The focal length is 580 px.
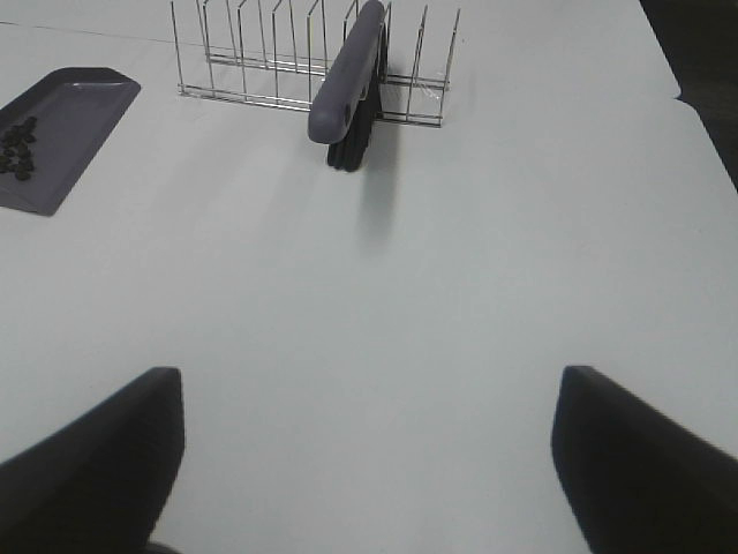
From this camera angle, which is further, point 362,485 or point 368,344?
point 368,344

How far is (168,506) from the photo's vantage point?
35.2 cm

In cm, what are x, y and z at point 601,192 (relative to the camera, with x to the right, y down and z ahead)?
(23.2, -6.5, 58.1)

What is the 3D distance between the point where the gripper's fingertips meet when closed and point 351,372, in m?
0.31

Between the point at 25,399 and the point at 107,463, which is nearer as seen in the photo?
the point at 107,463

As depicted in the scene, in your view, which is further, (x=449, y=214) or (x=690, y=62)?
(x=690, y=62)

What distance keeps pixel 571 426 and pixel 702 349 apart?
0.41 m

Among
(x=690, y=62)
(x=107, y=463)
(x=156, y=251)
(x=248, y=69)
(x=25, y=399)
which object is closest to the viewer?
(x=107, y=463)

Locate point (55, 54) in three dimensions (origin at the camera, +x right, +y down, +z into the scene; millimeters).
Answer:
(-383, -247, 712)

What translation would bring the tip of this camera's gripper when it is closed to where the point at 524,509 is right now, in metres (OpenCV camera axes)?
(0.095, 0.125, 0.239)

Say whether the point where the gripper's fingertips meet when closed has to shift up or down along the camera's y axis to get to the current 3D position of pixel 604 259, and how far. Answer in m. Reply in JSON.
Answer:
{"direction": "up", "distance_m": 0.029}

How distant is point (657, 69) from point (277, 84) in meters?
0.50

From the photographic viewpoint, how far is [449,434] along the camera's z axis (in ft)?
1.28

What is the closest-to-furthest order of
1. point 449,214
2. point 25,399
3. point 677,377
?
point 25,399 < point 677,377 < point 449,214

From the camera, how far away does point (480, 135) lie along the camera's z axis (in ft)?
2.10

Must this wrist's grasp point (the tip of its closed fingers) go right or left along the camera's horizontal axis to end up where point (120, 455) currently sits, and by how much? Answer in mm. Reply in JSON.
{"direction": "left", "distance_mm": 39}

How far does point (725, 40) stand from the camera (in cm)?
272.5

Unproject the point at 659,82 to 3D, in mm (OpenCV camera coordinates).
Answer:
(368, -221, 740)

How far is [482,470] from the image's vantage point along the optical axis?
1.232ft

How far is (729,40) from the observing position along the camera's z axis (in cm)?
272.4

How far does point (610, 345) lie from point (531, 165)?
0.746ft

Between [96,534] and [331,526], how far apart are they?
11.44 inches

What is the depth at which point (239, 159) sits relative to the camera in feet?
1.94

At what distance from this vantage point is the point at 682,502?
3.07 inches

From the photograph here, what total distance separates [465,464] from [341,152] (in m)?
0.32

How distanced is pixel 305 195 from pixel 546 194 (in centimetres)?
23.8

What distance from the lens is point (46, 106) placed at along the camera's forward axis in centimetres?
63.2
